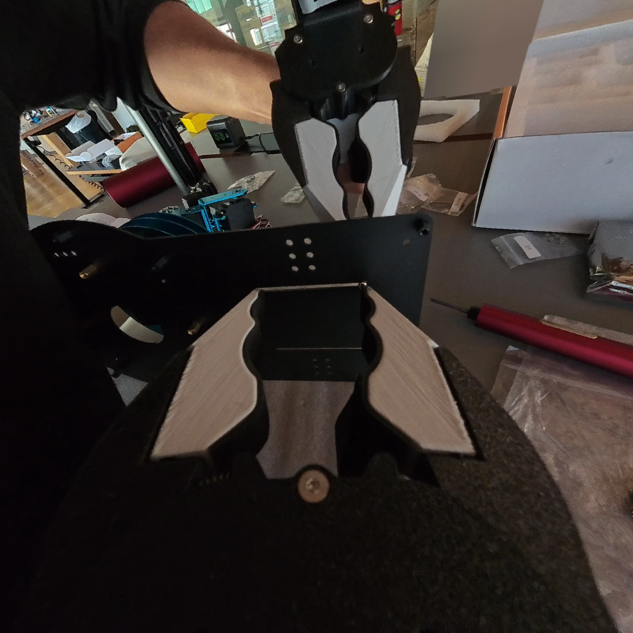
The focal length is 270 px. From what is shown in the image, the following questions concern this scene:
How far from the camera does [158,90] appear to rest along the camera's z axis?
0.962 feet

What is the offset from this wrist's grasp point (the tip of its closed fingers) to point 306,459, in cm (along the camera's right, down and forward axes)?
(-0.6, 11.6, 3.6)

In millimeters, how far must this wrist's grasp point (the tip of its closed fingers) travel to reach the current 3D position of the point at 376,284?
36

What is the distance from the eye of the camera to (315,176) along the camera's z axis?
16.5 cm

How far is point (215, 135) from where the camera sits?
65.7cm

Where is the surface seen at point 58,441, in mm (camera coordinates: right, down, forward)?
(-158, 76, 163)

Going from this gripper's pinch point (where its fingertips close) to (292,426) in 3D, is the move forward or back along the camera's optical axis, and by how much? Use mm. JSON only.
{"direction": "forward", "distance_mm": 52}

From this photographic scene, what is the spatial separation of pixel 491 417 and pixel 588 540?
142mm

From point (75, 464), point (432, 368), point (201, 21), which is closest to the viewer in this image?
point (432, 368)

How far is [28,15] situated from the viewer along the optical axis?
0.698 feet

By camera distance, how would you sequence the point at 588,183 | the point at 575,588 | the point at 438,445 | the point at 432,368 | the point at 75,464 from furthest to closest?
the point at 588,183
the point at 75,464
the point at 432,368
the point at 438,445
the point at 575,588

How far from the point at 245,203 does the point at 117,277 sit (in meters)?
0.228

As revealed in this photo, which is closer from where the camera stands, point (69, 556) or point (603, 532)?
point (69, 556)

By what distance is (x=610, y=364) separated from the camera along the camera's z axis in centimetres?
16.8

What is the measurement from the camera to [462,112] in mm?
433

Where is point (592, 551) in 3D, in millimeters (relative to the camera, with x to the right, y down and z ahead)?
(136, 116, 131)

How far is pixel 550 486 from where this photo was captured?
0.055 meters

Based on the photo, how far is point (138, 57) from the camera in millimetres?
271

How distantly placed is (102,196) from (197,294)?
5.099 metres

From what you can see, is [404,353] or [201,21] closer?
[404,353]

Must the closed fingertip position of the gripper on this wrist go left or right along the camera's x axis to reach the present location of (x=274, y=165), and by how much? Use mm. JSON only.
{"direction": "left", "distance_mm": 82}

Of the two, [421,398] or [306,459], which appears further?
[306,459]

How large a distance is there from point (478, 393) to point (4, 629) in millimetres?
235

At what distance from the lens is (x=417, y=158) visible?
0.408m

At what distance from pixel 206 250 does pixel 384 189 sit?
0.110m

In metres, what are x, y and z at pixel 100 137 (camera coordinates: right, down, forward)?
(-2.764, -2.280, 3.392)

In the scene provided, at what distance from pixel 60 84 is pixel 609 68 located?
0.562 metres
